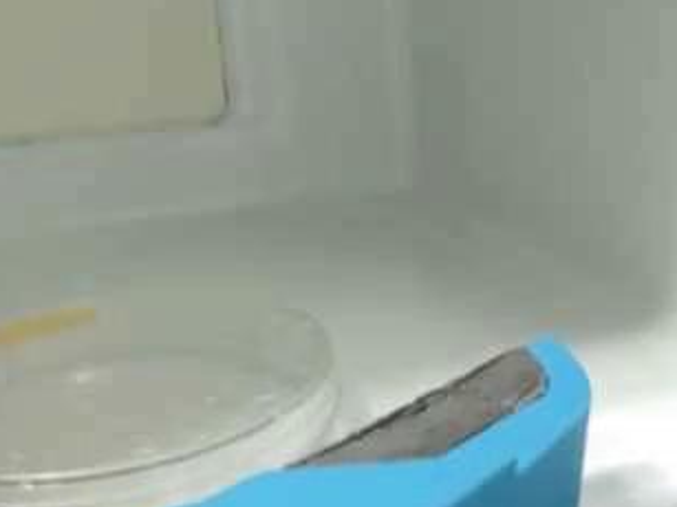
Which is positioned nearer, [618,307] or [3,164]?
[618,307]

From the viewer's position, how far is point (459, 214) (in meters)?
0.38

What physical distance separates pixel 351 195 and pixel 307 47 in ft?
0.21

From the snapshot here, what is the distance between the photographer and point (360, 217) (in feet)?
1.27

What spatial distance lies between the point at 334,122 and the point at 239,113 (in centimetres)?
4.0

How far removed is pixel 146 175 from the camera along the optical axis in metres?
0.40

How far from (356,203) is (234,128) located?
57mm

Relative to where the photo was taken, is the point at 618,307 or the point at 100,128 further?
the point at 100,128

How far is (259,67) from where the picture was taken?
0.40 metres

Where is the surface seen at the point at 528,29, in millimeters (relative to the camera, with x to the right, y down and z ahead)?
(63, -74, 326)

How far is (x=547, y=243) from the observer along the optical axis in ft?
1.08

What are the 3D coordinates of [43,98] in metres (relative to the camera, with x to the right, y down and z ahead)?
(-0.109, -0.058, 0.378)

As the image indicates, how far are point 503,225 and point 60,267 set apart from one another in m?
0.16

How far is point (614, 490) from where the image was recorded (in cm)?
19.1

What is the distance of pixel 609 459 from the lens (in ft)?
0.66

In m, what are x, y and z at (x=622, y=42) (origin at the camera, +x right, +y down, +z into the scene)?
(0.080, -0.059, 0.275)

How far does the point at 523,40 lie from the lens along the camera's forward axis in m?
0.33

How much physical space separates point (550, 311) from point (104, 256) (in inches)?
6.44

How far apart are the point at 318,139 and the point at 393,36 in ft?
0.18

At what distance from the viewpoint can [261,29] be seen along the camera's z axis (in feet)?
1.29
